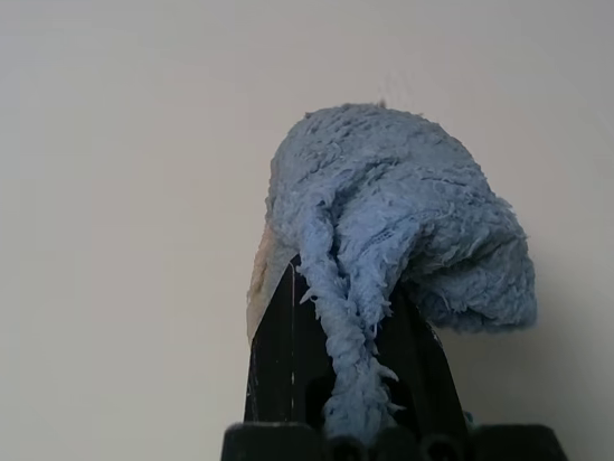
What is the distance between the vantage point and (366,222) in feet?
0.34

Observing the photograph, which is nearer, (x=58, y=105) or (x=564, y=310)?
(x=564, y=310)

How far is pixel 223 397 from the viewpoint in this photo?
240mm

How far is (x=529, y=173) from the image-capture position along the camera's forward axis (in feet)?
0.89

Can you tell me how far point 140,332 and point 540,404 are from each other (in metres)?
0.22

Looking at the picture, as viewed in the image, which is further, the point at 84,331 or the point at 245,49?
the point at 245,49

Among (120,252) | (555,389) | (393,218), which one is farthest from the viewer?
(120,252)

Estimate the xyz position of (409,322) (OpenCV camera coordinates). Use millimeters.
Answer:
(22, 20, 94)

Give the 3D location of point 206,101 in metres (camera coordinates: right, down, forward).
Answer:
(-0.082, -0.105, 0.355)

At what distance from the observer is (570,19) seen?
1.066 ft

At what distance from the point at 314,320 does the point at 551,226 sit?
214mm

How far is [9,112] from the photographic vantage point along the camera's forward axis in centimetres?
39.4

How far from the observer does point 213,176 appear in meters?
0.32

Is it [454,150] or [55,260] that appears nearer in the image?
[454,150]

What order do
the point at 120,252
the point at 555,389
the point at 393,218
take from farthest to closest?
the point at 120,252 > the point at 555,389 > the point at 393,218

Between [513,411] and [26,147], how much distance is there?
40.7cm

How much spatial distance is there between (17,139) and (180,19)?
0.597 ft

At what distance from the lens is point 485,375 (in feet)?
0.74

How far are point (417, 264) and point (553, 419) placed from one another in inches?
6.19

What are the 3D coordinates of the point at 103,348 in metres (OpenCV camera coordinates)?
(-0.125, 0.073, 0.267)

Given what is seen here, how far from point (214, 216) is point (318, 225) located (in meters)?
0.20

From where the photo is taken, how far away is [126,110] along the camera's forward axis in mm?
368

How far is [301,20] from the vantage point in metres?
0.38
